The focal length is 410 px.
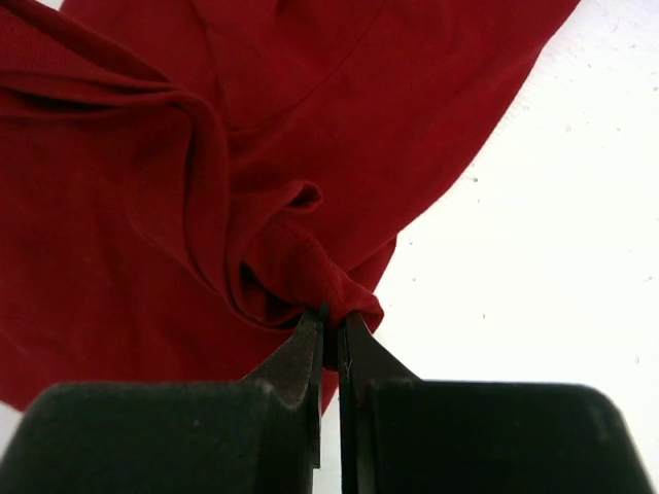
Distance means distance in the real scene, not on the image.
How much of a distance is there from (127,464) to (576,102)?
25.1 centimetres

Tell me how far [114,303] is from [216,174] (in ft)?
0.292

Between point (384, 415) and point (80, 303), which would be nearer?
point (384, 415)

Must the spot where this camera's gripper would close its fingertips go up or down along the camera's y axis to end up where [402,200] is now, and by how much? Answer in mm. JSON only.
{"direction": "up", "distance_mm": 48}

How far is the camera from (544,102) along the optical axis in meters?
0.213

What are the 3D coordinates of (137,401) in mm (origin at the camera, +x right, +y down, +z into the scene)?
(-16, 13, 33)

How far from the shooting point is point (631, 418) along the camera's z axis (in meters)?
0.223

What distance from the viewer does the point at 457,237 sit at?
0.710 feet

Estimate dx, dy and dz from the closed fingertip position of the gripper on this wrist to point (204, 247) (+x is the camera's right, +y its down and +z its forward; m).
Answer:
(-0.049, -0.024, 0.009)

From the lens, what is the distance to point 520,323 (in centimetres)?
21.9

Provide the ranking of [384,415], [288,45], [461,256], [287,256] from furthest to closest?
[461,256] > [288,45] > [287,256] > [384,415]

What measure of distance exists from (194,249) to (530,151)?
6.96 inches

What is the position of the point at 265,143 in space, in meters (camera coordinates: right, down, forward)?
(-0.033, -0.050, 0.191)

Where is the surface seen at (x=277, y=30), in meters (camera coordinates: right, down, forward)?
(-0.027, -0.103, 0.189)

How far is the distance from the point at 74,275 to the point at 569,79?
0.885 ft

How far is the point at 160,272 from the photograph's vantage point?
7.46 inches

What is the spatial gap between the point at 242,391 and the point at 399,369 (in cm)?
5.9

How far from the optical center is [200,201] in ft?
0.522

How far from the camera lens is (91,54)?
15.5 cm

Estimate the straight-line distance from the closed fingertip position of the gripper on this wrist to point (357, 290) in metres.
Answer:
0.014

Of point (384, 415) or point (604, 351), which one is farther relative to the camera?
point (604, 351)

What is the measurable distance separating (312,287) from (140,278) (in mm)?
96

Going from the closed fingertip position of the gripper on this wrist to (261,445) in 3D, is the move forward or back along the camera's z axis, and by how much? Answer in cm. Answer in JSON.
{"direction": "back", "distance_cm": 11.4}

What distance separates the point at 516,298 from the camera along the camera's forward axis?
0.218 metres

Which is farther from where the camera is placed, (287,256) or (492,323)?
(492,323)

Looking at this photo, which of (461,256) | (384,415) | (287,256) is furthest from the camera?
(461,256)

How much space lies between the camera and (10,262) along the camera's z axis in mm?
188
